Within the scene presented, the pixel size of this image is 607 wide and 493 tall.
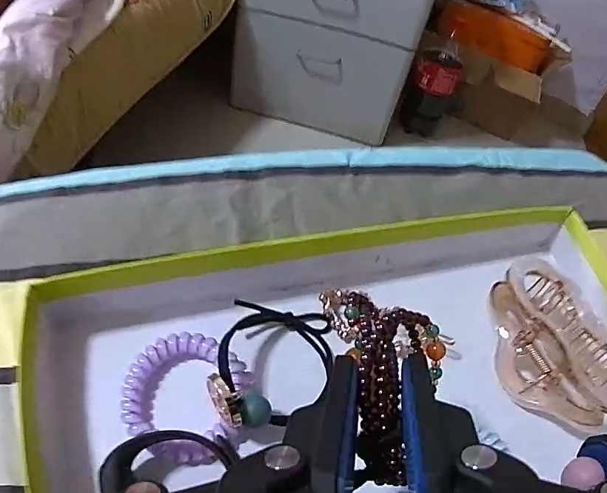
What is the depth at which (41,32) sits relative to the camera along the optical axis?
0.42 m

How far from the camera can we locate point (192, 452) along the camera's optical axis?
6.11 inches

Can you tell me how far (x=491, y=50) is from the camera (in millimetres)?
971

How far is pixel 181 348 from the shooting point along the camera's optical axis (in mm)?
179

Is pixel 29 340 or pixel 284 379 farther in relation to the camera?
pixel 284 379

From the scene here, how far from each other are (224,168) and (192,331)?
9.9 cm

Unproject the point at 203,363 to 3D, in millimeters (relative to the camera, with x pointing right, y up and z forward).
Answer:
(-42, -48, 181)

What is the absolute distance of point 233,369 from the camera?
0.576 feet

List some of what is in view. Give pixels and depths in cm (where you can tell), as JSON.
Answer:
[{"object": "dark red bead bracelet", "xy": [381, 356]}, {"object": "black elastic tie", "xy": [266, 334]}, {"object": "cola bottle", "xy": [437, 82], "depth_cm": 95.5}, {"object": "purple coil tie", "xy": [170, 371]}]

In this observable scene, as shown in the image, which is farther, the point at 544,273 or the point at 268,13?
the point at 268,13

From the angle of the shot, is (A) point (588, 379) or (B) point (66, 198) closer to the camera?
(A) point (588, 379)

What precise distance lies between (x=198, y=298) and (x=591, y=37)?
137.0 centimetres

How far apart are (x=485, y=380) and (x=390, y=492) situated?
0.231 ft

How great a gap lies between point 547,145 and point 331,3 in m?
0.79

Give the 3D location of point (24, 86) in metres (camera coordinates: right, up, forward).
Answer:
(-0.309, 0.168, 0.405)

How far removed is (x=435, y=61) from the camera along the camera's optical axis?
36.51 inches

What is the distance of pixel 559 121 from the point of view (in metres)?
1.25

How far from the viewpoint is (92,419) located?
0.16 meters
